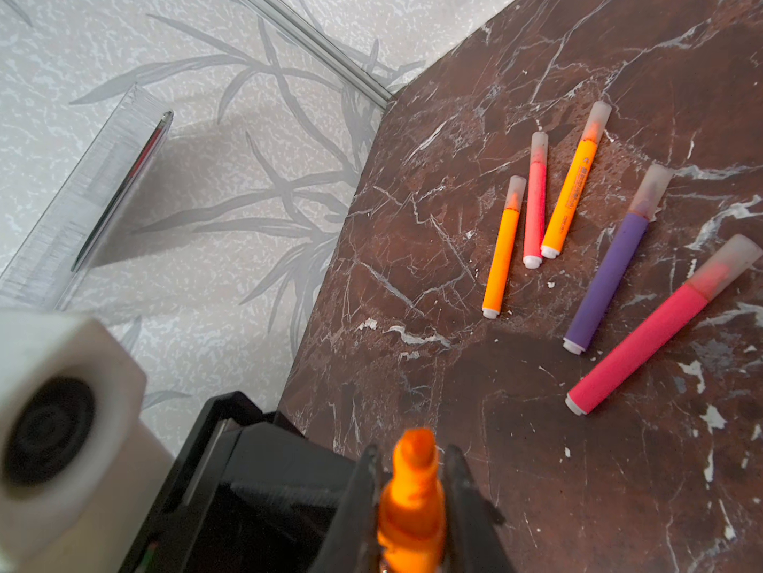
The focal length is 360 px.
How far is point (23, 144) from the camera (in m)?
0.512
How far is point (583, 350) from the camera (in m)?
0.246
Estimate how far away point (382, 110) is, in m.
0.840
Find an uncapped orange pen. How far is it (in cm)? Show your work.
Position in the image: (412, 491)
Edge pixels: (380, 500), (445, 500)
Size in pixels = 445 - 380 = 65 px
Real size ≈ 1.2 cm
Depth = focal length · real size / size in pixels = 360 · 1.2 / 65 = 6.6 cm
